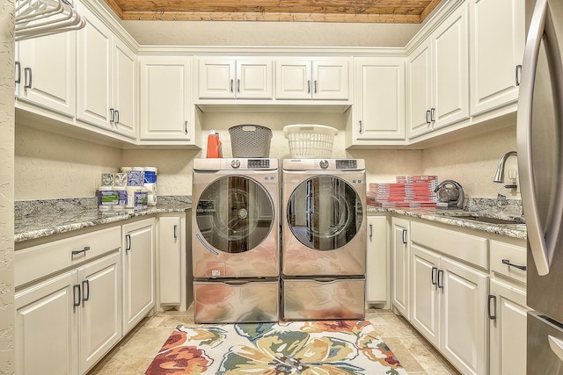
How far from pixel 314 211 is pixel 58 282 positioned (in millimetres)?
1596

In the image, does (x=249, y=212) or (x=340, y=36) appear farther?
(x=340, y=36)

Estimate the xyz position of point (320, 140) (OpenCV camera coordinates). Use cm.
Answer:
(34, -41, 246)

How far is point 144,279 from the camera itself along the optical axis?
210cm

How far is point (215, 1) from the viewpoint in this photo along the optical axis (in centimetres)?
228

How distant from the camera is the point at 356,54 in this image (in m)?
2.55

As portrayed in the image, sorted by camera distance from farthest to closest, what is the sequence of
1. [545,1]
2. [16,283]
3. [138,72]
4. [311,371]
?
[138,72] → [311,371] → [16,283] → [545,1]

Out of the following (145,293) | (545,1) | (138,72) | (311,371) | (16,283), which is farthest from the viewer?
(138,72)

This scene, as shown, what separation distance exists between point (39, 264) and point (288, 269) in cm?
151

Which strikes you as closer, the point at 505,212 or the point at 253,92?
the point at 505,212

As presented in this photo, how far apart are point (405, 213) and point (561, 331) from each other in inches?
56.0

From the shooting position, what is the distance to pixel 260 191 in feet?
7.22

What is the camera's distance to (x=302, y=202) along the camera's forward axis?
2205 mm

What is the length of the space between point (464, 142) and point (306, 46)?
1.60 m

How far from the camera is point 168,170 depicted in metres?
2.86

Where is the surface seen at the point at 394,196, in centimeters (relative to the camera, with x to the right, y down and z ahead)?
(101, 8, 252)

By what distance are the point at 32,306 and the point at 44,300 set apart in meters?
0.05

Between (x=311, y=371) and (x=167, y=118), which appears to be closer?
(x=311, y=371)

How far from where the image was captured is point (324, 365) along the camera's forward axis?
65.5 inches

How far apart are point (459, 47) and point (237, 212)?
1905 mm

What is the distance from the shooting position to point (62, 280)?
1.26 m

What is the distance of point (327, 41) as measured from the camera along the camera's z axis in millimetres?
2686

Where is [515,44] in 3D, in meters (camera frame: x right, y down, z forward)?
(1.19, -0.73, 1.43)
